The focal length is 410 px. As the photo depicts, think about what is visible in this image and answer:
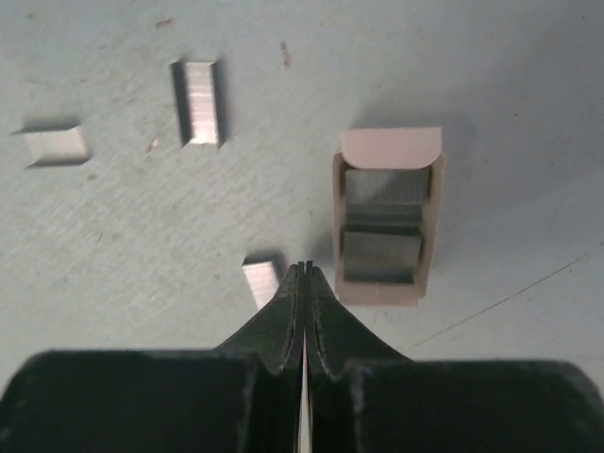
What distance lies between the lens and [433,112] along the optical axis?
12.4cm

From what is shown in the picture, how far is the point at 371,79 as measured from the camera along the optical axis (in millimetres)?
122

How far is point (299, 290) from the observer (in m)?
0.11

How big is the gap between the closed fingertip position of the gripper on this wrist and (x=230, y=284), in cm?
3.5

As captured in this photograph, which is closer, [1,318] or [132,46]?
[132,46]

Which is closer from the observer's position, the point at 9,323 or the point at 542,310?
the point at 542,310

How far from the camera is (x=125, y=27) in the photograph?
124 mm

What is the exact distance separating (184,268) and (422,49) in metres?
0.12

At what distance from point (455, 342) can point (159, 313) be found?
5.01 inches

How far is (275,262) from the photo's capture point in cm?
15.6

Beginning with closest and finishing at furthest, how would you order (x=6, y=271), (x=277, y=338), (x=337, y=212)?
(x=277, y=338), (x=337, y=212), (x=6, y=271)

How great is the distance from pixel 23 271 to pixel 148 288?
57 millimetres

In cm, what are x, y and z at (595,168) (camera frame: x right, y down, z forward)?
(9.3, -1.8, 12.6)

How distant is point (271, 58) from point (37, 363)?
0.11 metres

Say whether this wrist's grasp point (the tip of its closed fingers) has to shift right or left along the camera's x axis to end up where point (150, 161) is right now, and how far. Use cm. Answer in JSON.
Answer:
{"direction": "left", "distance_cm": 5.5}

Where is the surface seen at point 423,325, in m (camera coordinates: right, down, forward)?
(0.049, 0.040, 0.165)

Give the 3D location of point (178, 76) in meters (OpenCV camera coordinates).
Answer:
(-0.039, -0.047, 0.128)

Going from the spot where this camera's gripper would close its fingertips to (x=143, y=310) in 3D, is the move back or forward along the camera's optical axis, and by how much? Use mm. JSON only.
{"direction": "forward", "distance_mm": 31}

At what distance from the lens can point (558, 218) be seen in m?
0.14

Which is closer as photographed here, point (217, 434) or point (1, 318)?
point (217, 434)

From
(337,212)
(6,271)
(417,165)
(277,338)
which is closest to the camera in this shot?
(277,338)

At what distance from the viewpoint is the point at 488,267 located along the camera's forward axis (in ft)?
0.49

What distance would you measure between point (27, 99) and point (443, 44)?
136mm

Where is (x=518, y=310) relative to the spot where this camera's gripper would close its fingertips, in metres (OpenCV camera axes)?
(0.083, 0.016, 0.006)

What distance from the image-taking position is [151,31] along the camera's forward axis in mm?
123

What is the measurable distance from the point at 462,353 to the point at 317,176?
9.9 centimetres

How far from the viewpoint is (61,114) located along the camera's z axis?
0.459ft
